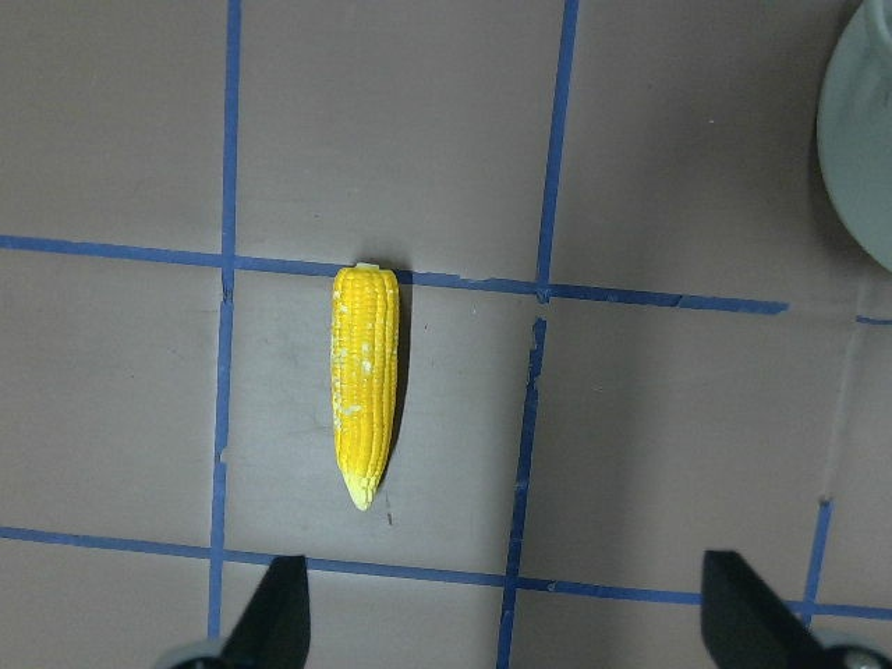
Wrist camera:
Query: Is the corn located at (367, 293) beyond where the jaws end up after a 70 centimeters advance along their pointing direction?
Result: no
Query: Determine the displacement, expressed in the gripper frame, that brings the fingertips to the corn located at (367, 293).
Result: Shift 7.2 centimeters to the left, 5.6 centimeters up and 30.8 centimeters forward.
